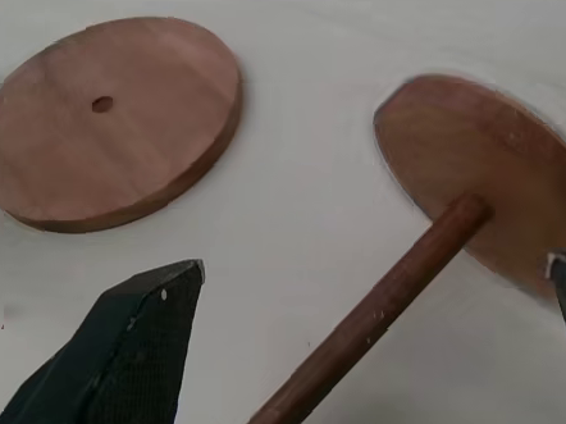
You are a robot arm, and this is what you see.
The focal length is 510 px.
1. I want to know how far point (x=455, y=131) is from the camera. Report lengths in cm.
14.1 centimeters
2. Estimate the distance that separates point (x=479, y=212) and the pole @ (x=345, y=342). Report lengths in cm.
6.0 centimeters
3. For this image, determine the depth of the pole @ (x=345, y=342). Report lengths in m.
0.140 meters
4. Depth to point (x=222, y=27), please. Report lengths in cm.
31.3 centimeters
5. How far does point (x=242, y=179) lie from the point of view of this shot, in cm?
24.6 centimeters
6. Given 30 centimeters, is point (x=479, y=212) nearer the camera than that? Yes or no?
Yes
